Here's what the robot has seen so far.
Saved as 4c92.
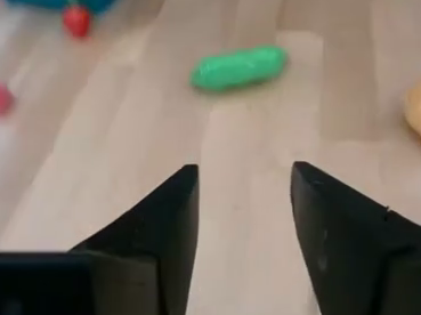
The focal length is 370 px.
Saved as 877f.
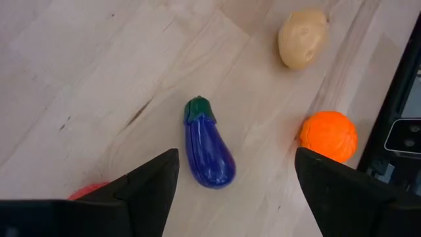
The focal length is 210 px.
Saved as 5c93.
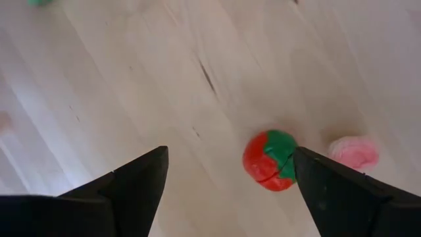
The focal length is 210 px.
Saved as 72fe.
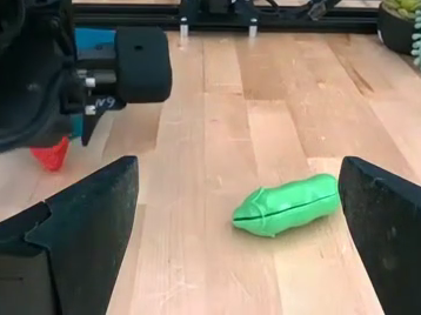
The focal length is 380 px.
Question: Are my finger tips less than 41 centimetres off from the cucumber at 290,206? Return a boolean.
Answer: true

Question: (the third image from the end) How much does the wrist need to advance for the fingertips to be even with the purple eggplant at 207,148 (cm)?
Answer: 3.8 centimetres

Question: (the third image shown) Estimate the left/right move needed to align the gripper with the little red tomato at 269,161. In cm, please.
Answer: right 2.8 centimetres

